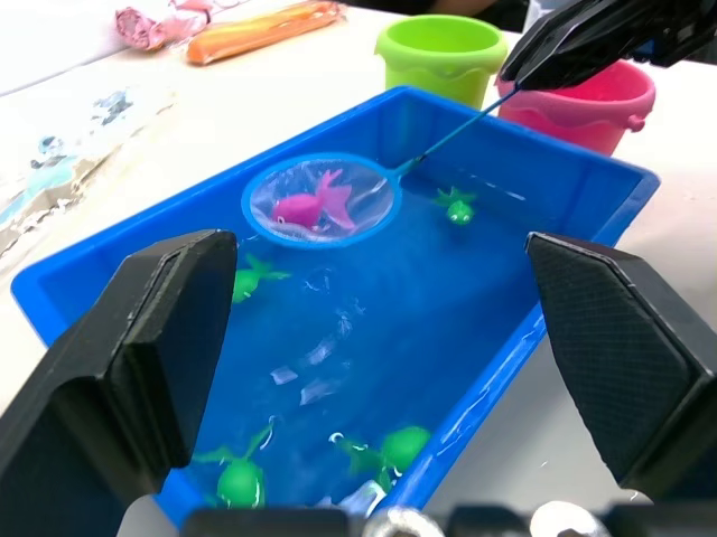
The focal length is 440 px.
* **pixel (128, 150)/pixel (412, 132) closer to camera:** Pixel (412, 132)
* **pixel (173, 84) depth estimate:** 21.2 inches
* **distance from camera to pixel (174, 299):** 2.5 inches
